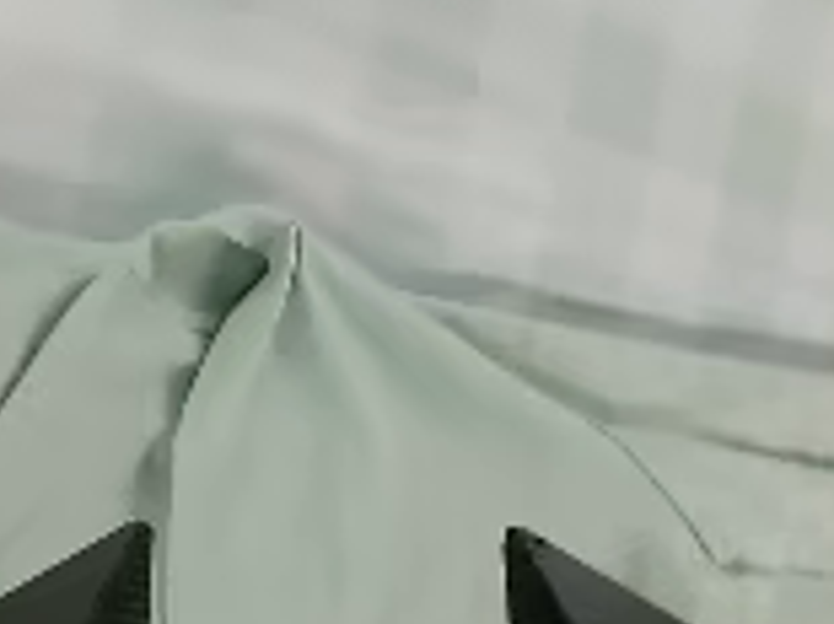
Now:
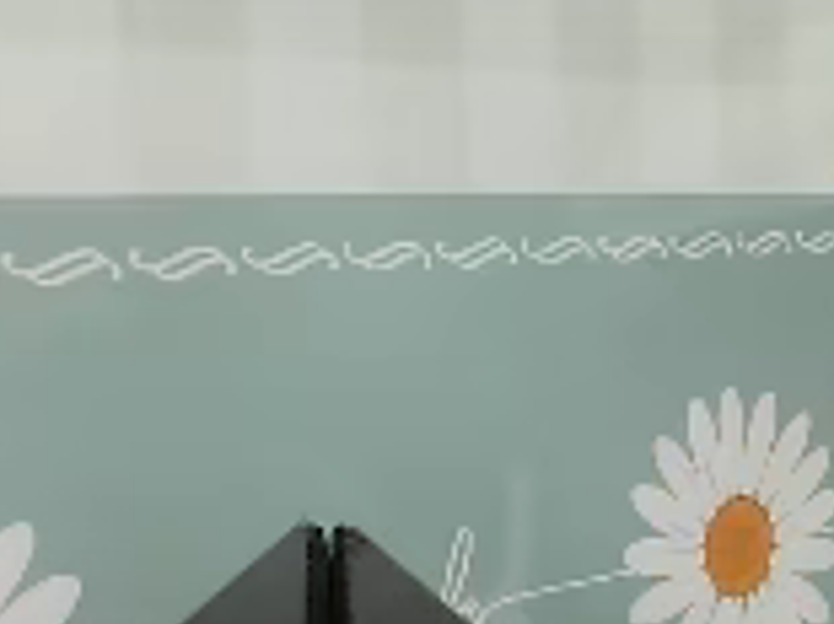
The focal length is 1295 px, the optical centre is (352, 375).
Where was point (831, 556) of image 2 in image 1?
out of view
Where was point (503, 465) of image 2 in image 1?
out of view
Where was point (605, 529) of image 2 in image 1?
out of view
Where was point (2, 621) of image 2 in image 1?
out of view
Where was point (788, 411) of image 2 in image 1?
out of view
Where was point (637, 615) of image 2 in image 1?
out of view
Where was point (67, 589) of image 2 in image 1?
out of view
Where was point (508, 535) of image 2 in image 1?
out of view
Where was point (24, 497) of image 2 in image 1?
out of view
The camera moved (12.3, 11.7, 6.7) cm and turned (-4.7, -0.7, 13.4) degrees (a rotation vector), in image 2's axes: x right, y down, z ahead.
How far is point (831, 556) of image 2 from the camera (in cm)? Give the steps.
Match in image 1: out of view, so can't triangulate
Depth by eye ≈ 50.7 cm
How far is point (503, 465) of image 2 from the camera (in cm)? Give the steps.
Match in image 1: out of view, so can't triangulate
Depth by eye ≈ 41.6 cm
